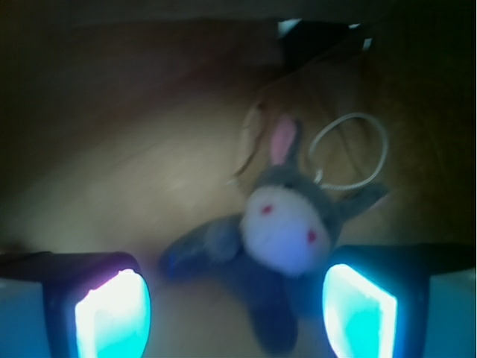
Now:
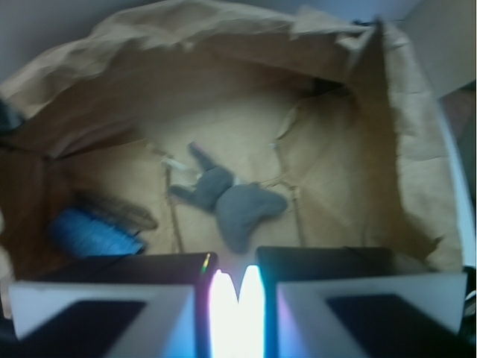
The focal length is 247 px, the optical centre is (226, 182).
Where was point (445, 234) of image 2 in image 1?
out of view
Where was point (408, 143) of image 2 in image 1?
out of view
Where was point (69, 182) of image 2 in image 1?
out of view
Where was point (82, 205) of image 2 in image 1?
out of view
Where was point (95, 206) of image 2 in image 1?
out of view
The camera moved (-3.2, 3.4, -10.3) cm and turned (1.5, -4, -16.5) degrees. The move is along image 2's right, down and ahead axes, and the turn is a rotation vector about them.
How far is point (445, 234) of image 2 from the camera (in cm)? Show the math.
Same point in image 1: out of view, so can't triangulate
Depth by eye ≈ 9.9 cm
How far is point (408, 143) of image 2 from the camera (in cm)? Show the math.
Same point in image 1: out of view, so can't triangulate
Depth by eye ≈ 10.4 cm
